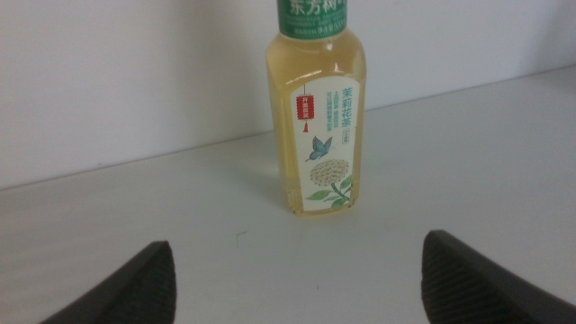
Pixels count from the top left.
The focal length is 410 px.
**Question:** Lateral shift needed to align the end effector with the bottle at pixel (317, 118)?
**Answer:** Right: 14 mm

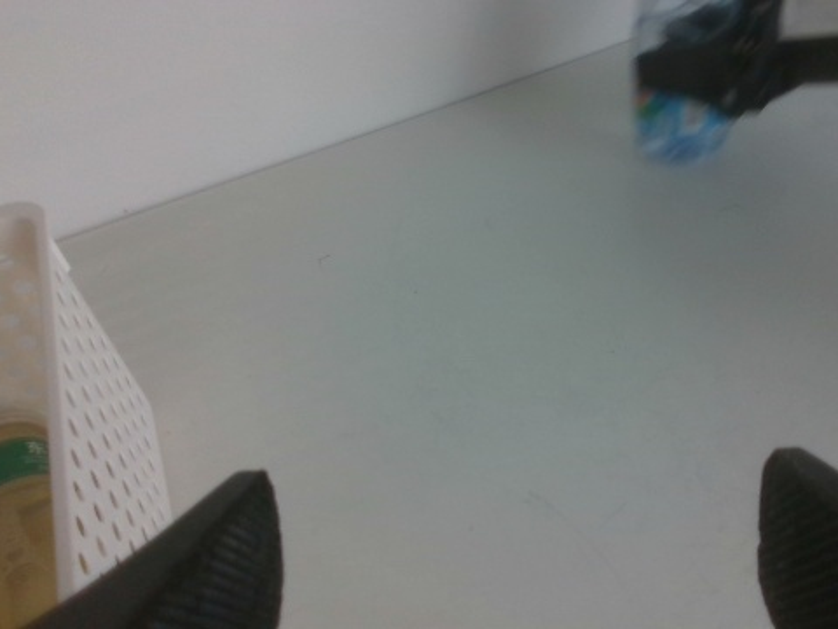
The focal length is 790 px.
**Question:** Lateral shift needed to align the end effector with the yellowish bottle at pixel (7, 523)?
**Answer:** Left: 227 mm

